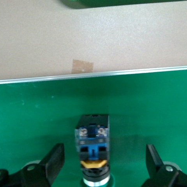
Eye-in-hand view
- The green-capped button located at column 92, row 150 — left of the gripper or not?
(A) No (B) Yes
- (B)
